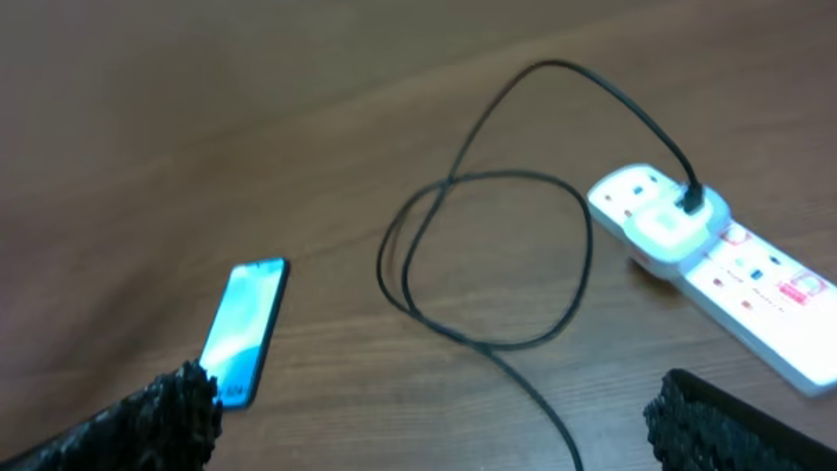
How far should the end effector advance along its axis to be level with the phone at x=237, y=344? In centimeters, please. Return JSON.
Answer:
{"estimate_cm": 28.1}
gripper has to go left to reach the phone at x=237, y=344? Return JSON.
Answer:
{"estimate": true}
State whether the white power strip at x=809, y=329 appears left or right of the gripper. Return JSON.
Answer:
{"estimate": "right"}
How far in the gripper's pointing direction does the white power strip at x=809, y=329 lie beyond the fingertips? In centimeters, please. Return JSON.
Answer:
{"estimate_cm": 15.5}
